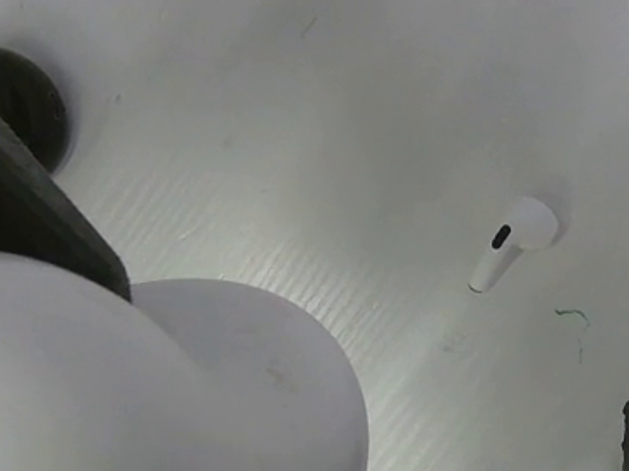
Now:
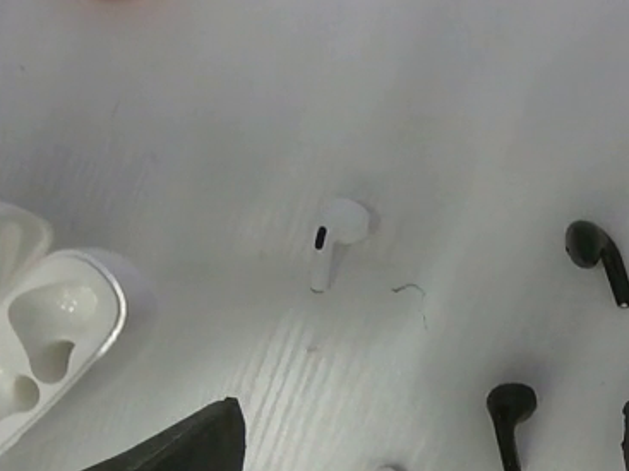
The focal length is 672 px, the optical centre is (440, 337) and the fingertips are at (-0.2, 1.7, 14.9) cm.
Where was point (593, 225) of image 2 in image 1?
out of view
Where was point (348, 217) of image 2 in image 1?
[535, 221]
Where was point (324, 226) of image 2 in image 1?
[509, 226]
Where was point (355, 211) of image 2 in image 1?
[545, 217]
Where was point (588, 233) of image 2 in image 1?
out of view
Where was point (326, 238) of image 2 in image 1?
[507, 239]
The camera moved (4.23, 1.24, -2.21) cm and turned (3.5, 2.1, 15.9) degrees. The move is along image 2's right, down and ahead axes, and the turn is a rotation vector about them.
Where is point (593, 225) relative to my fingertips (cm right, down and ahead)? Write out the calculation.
In image 1: out of view, so can't triangulate
Depth by eye: about 21.1 cm
Right of the camera = (x - centre x) * depth / focal length = (593 - 440) * 21.1 / 672 = 4.8 cm
Down from the camera = (y - centre y) * depth / focal length = (225 - 337) * 21.1 / 672 = -3.5 cm
From the fingertips = (right, down, depth) - fingertips = (4.8, -3.5, 21.1) - (-0.2, 1.7, 14.9) = (5.0, -5.2, 6.2) cm
Between the fingers? no
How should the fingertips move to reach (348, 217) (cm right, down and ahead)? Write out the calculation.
In image 1: (535, 221)
Lens distortion: small
With the camera's turn undone = (535, 221) rotated by (-3.5, -2.1, -15.9) degrees = (480, 245)
Disparity in x = 480 - 348 = 132 px
Pixels from centre = 480 - 440 = 40 px
Depth = (focal length * move right - pixels from centre * move ahead) / disparity = (672 * 4.23 - 40 * (-2.21)) / 132 = (2842.56 - (-88.4)) / 132 = 2930.96 / 132 = 22.2 cm
Right of the camera = (x - centre x) * depth / focal length = (348 - 440) * 22.2 / 672 = -3.0 cm
Down from the camera = (y - centre y) * depth / focal length = (217 - 337) * 22.2 / 672 = -4.0 cm
From the fingertips = (right, down, depth) - fingertips = (-3.0, -4.0, 22.2) - (-0.2, 1.7, 14.9) = (-2.8, -5.7, 7.3) cm
Between the fingers? no
